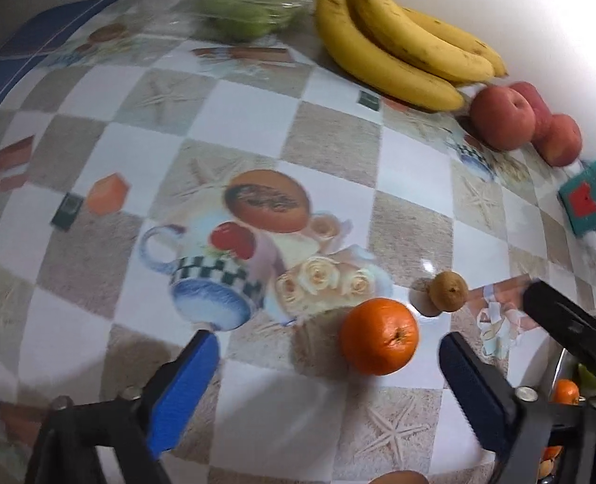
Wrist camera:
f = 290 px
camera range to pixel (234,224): 16 centimeters.
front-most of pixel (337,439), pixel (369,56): Pixel (337,439).
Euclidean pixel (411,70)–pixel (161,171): 22 centimeters.
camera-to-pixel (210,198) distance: 16 centimeters.
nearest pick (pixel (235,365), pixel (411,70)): Pixel (235,365).
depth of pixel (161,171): 16 centimeters.
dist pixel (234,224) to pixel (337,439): 13 centimeters.
